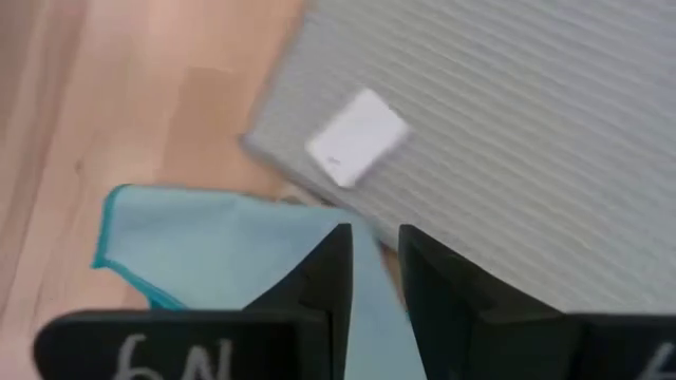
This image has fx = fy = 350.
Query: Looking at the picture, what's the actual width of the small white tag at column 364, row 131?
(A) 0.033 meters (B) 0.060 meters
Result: (A) 0.033 meters
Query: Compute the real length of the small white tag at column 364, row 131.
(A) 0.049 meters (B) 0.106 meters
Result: (A) 0.049 meters
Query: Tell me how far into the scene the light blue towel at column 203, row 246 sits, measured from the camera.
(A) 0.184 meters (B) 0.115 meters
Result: (A) 0.184 meters
